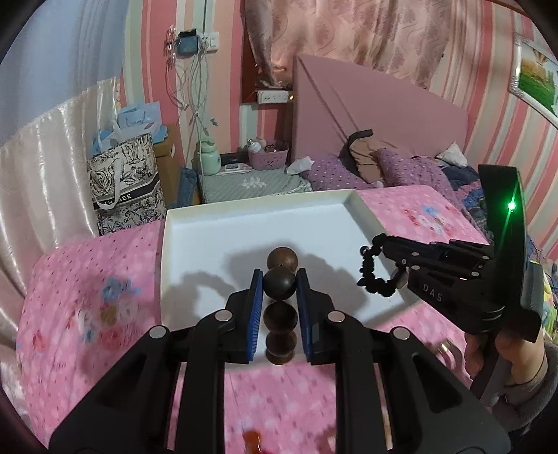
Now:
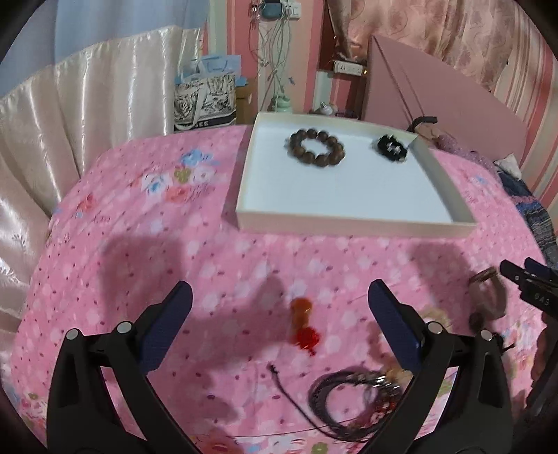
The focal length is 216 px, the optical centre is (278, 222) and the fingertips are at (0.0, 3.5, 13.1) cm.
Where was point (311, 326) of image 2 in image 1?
[265, 448]
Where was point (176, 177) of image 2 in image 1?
[104, 319]
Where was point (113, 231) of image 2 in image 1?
[75, 381]
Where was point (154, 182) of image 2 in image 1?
[87, 329]
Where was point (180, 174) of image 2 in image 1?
[107, 314]
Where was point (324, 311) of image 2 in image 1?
[273, 435]
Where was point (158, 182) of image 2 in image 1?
[90, 330]
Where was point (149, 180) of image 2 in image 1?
[82, 319]
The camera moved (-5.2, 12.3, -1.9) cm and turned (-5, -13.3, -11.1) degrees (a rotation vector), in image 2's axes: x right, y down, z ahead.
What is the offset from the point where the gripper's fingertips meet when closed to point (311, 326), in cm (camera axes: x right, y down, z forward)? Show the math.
Match in image 1: (265, 448)
Lens distortion: too large to triangulate
Estimated depth ≈ 16.7 cm
Right of the camera ≈ 2.8 cm
Down from the camera ≈ 8.8 cm
From the fingertips = (right, down, depth) − fingertips = (2.8, 8.8, 16.7) − (0.0, 3.5, 13.1) = (2.8, 5.3, 3.6) cm
Is that point where the fingertips would close? no
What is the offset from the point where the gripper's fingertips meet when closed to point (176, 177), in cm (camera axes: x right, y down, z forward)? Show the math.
Match in image 1: (104, 319)
Lens distortion: too large to triangulate
Estimated depth ≈ 25.9 cm
Right of the camera ≈ -13.5 cm
Down from the camera ≈ -6.0 cm
From the fingertips = (right, down, depth) − fingertips = (-13.5, -6.0, 25.9) − (0.0, 3.5, 13.1) = (-13.5, -9.5, 12.8) cm
Is that point where the fingertips would close? no
